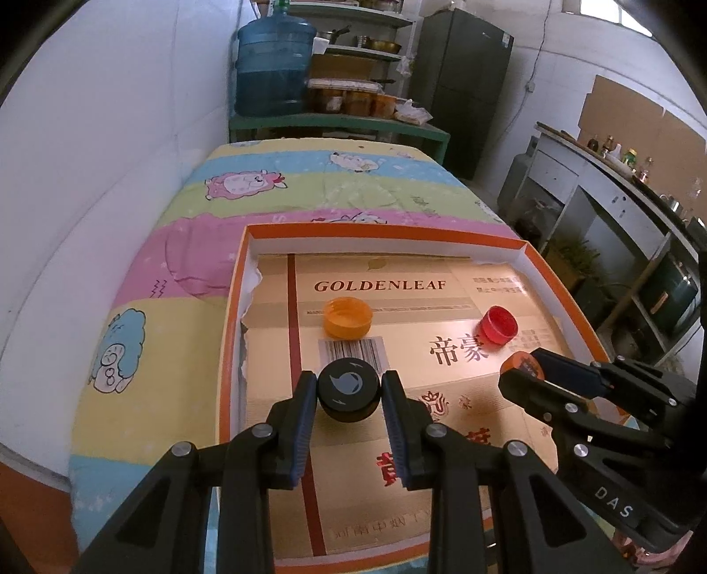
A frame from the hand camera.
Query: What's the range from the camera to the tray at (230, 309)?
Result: Approximately 5.7 inches.
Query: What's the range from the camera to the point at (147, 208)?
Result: Approximately 9.5 inches.
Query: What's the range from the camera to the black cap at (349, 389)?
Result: Approximately 4.6 inches.
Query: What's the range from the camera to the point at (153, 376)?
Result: Approximately 5.4 inches.
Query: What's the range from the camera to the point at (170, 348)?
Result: Approximately 6.1 inches.
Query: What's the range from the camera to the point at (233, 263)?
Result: Approximately 8.5 inches.
